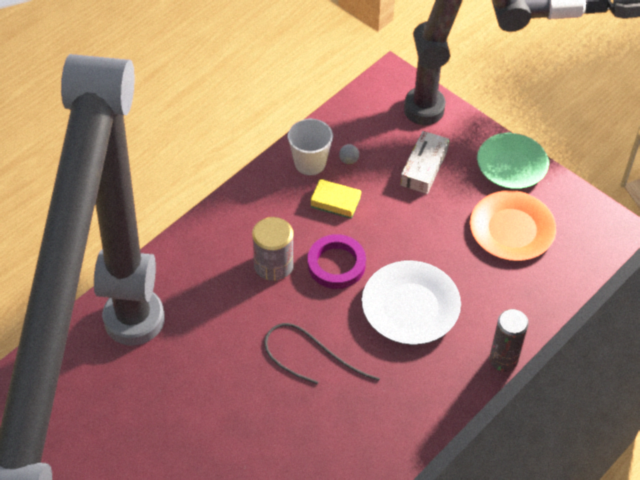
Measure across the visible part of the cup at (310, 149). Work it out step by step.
Physical span ≈ 10.9 cm
Edge pixels: (310, 119), (310, 174)
Span in the image = 174 − 119 = 55 px
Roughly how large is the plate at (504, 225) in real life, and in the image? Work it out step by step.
Physical span ≈ 16.3 cm
Edge pixels: (471, 225), (555, 225)
Span in the image = 555 − 471 = 84 px
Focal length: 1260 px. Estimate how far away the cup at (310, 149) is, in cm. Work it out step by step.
Depth = focal length × physical span / span in the image = 1260 × 10.9 / 55 = 249.7 cm
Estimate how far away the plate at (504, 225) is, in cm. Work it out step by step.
Depth = focal length × physical span / span in the image = 1260 × 16.3 / 84 = 244.5 cm
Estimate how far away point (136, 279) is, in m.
2.15
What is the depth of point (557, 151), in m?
3.52
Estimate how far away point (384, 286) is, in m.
2.35
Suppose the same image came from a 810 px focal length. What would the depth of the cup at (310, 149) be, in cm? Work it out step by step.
Depth = focal length × physical span / span in the image = 810 × 10.9 / 55 = 160.5 cm
